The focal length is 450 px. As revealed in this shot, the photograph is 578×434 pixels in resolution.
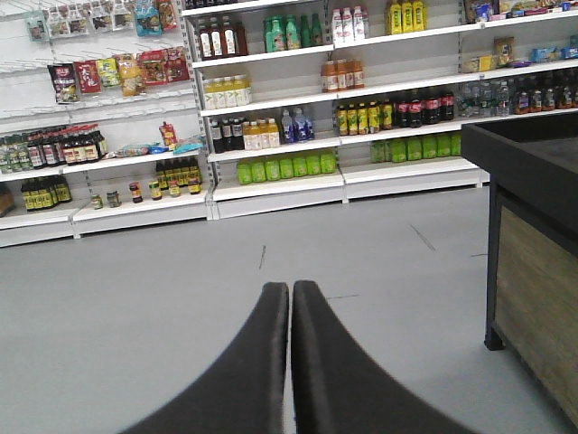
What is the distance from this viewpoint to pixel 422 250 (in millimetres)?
2176

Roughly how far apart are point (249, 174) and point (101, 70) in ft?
3.91

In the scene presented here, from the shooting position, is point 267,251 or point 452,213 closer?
point 267,251

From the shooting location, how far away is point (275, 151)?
2.89 m

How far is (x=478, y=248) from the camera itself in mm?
2137

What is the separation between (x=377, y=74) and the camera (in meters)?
3.06

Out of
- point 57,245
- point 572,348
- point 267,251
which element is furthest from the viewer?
point 57,245

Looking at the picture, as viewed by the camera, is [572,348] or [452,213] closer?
[572,348]

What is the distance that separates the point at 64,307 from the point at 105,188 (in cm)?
132.8

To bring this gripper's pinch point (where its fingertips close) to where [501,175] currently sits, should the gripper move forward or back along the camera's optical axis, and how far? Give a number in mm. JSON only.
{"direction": "forward", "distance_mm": 992}

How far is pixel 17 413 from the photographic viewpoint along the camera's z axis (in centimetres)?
144.9

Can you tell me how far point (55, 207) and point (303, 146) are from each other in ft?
5.91

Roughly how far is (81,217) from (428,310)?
7.412ft

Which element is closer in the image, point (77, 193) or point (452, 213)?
point (452, 213)

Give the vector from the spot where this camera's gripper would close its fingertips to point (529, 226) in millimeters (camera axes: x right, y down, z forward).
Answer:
(613, 28, 1018)

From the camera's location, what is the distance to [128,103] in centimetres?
307.8

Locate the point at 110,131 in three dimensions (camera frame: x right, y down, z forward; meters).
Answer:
(-1.241, -0.506, 3.149)

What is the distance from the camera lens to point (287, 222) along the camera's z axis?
2.75m

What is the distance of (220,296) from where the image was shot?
6.566 ft

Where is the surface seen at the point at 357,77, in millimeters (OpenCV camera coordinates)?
(453, -823, 2911)

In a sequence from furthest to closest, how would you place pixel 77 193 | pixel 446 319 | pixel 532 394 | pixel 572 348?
pixel 77 193
pixel 446 319
pixel 532 394
pixel 572 348

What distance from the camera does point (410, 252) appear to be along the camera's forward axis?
218.2 centimetres

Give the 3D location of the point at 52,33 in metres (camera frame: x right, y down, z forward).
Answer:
(-1.516, -1.099, 2.909)

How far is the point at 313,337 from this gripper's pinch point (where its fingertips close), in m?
0.03

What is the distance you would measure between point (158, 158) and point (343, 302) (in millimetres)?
1659

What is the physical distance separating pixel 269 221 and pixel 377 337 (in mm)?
1320

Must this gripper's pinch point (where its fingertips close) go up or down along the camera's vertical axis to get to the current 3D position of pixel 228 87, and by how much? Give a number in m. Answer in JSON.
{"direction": "up", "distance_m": 0.759}
